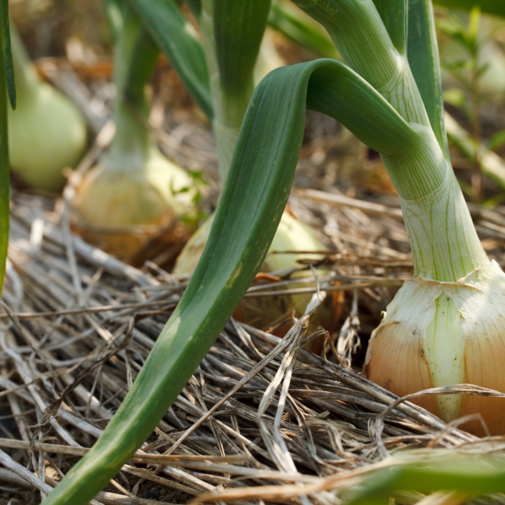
Let's figure out how wide the onion at x=133, y=164 is.
Answer: approximately 7.2 cm
What is the distance between the camera and the onion at x=133, y=164?
Answer: approximately 55.4 cm
The onion at x=133, y=164 — real length?
Answer: approximately 18.2 cm
To pick up the onion neck at x=435, y=212, how wide is it across?
Answer: approximately 2.9 cm
camera to the onion neck at x=435, y=212 distance pls
Answer: approximately 35.3 cm
